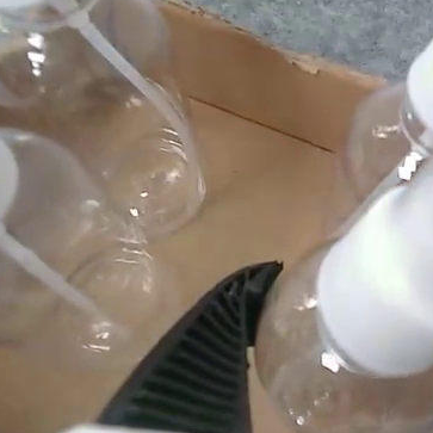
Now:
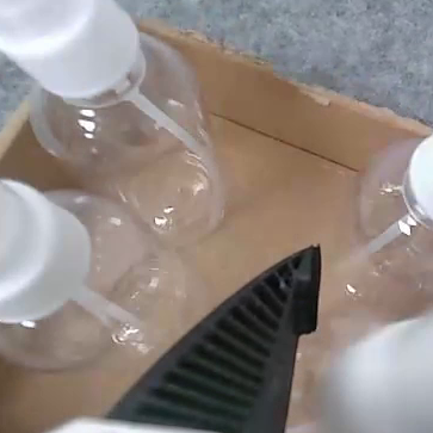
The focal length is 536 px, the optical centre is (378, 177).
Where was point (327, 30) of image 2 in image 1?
[314, 18]
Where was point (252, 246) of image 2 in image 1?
[233, 238]
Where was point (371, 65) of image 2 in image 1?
[361, 52]
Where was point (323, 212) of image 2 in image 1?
[313, 202]
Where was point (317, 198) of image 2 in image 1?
[306, 186]
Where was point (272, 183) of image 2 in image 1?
[256, 170]
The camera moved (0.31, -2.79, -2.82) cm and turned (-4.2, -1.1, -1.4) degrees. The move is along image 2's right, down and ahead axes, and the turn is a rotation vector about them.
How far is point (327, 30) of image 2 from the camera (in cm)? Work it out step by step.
In image 1: (314, 18)
Lens distortion: small
With the camera's turn undone = (314, 18) rotated by (4.2, 1.1, 1.4) degrees = (327, -27)
Disparity in y = -27 - 30 = -57 px
Pixels from centre = -27 - 177 = -204 px
Depth = (focal length × move down - pixels from centre × move ahead) / disparity = (536 × (-2.79) - (-204) × (-2.82)) / (-57) = (-1495.44 - 575.28) / (-57) = -2070.72 / (-57) = 36.3 cm
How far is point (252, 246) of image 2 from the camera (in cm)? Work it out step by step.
In image 1: (233, 238)
Lens distortion: small
With the camera's turn undone = (233, 238) rotated by (4.2, 1.1, 1.4) degrees = (244, 195)
Disparity in y = 195 - 246 = -51 px
Pixels from centre = 195 - 177 = 18 px
Depth = (focal length × move down - pixels from centre × move ahead) / disparity = (536 × (-2.79) - 18 × (-2.82)) / (-51) = (-1495.44 - (-50.76)) / (-51) = -1444.68 / (-51) = 28.3 cm
